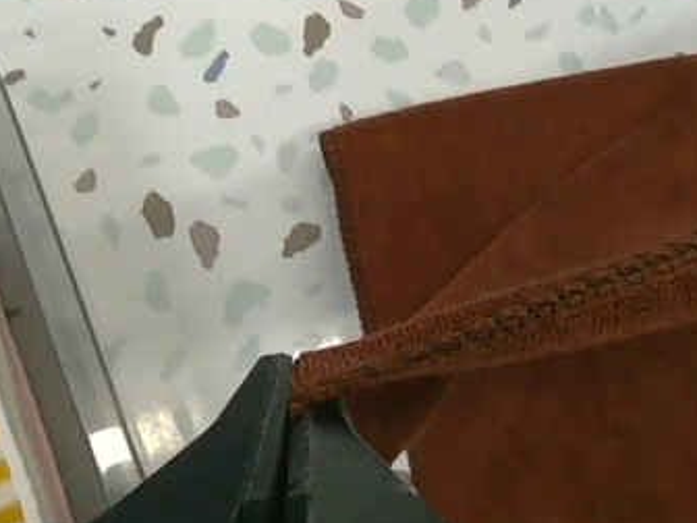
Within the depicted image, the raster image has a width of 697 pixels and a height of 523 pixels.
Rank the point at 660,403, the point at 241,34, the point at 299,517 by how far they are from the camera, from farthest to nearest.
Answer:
the point at 241,34, the point at 660,403, the point at 299,517

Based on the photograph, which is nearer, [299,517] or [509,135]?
[299,517]

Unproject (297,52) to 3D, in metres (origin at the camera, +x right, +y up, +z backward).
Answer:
(-0.023, 0.092, -0.354)

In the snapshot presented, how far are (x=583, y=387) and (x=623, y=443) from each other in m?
0.028

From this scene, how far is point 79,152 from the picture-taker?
341mm

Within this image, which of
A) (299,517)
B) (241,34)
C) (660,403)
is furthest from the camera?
(241,34)

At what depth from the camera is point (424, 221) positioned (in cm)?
33.5

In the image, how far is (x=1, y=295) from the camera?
327mm

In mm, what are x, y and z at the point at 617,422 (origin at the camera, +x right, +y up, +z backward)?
(107, -64, -323)

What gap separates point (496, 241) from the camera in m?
0.327

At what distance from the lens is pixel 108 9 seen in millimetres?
353

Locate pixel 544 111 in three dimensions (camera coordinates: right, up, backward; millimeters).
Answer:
(83, 64, -345)

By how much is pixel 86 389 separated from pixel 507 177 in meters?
0.193

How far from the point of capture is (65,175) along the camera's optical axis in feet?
1.113

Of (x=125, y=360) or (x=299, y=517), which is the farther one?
(x=125, y=360)

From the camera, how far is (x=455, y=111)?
1.122 feet

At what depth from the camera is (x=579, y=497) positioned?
32.2cm

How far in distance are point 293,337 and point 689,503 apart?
0.171 m

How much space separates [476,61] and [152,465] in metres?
0.219

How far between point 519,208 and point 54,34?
0.705 ft

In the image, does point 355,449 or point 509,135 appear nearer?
point 355,449

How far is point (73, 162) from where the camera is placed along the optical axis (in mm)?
340

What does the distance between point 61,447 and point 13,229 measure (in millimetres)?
92
